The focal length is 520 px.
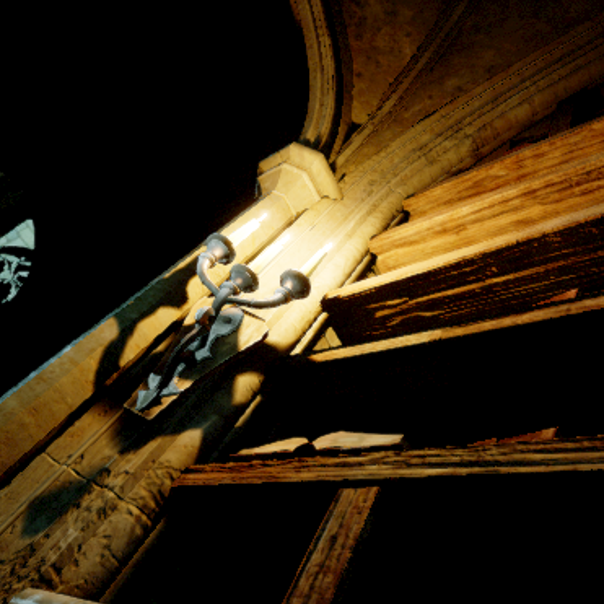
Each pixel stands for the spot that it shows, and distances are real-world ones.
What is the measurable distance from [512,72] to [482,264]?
242 centimetres

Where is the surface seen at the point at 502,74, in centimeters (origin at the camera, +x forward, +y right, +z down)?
(370, 137, -154)

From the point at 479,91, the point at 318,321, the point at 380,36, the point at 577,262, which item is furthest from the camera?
the point at 380,36

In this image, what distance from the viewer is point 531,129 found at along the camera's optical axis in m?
3.64

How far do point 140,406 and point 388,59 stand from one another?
3.45 metres

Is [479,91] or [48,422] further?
[479,91]

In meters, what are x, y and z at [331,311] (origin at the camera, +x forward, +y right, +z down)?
(2.34, 0.13, 0.05)

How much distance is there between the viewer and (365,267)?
269cm

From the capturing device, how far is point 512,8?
4057 millimetres

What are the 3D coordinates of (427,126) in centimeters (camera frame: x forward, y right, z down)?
(360, 84, -116)

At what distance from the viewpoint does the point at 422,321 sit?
2.15 m

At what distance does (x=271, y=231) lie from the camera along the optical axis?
8.88 feet

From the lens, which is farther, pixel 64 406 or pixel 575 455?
pixel 64 406

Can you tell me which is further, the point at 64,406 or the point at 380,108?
the point at 380,108

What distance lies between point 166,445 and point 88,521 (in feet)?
1.06

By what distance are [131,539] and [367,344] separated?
92 centimetres

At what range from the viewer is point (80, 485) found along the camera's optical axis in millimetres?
1490

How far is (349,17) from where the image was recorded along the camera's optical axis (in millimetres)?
4104

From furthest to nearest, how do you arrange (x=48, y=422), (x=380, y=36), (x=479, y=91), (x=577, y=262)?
(x=380, y=36)
(x=479, y=91)
(x=577, y=262)
(x=48, y=422)

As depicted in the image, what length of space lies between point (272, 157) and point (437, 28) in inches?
78.9

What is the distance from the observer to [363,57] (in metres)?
4.04

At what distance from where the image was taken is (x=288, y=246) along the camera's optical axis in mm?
2562

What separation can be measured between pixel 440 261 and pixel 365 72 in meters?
2.49
